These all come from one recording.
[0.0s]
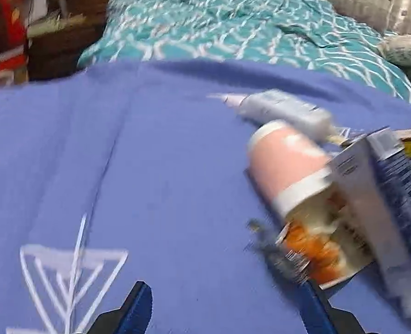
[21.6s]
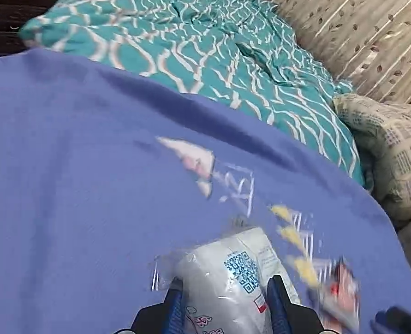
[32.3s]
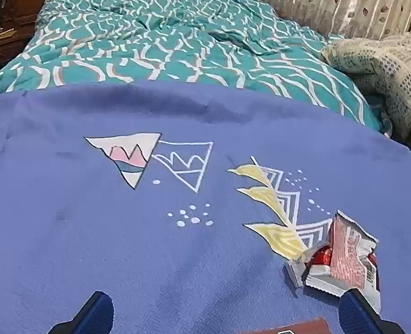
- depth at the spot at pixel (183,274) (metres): 0.18
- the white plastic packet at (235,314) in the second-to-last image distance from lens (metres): 0.10
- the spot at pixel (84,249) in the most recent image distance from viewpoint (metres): 0.18
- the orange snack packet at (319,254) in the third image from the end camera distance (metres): 0.17
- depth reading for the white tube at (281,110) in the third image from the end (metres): 0.32
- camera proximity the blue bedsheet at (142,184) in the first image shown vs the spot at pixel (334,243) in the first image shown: spot at pixel (334,243) in the first image shown
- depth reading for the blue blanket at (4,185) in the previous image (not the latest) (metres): 0.19
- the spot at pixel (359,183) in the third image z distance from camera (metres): 0.32
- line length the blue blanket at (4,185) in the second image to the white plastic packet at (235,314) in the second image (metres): 0.20
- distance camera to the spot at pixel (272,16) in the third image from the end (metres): 1.15
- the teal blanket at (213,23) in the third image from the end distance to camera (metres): 1.01
